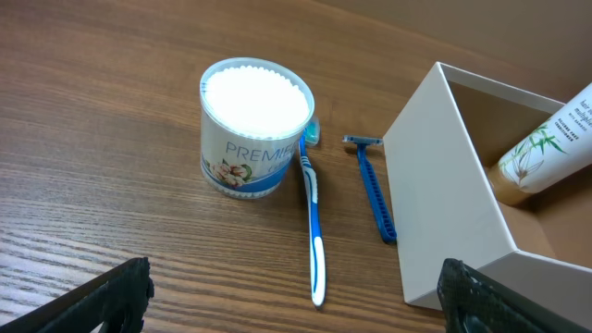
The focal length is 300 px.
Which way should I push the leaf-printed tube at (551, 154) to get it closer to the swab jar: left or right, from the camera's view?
left
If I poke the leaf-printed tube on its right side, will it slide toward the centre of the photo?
yes
